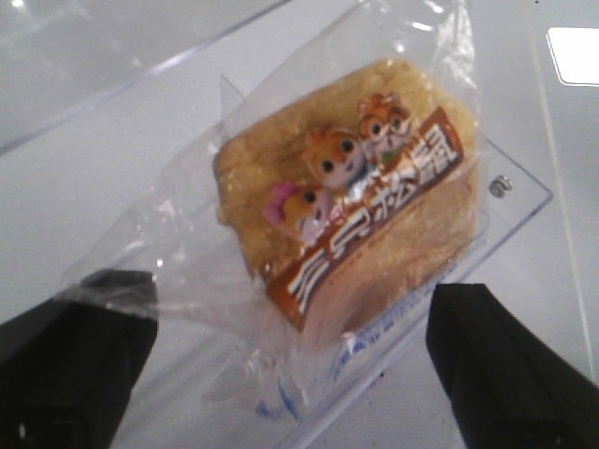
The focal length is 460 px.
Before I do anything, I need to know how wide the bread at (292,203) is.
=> approximately 0.077 metres
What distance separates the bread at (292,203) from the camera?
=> approximately 0.112 metres
